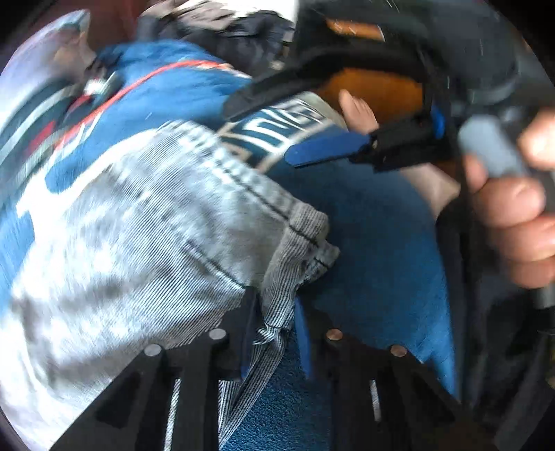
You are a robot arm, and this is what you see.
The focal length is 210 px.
What's the 3D distance pixel (332, 213) to pixel (417, 116), in millimetres? No need to be exact. Leave out the unit.
Answer:
93
How far away from the viewer does the blue patterned blanket at (375, 236) sit, in millimetres? No need to be exact. Leave out the unit.
Answer:
150
How far does the orange wooden cabinet at (377, 86) lie from the point of view of this shot, in millimetres? No need to be exact. Leave out the unit.
Answer:
837
Which lies at the greater depth: pixel (347, 358) or pixel (116, 308)?
Answer:
pixel (116, 308)
What's the distance to pixel (393, 260) from the camera position, in millimetres? No need to be exact. Leave out the unit.
Answer:
144
Say which is more distant from the camera: pixel (417, 116) or pixel (332, 213).
Answer:
pixel (332, 213)
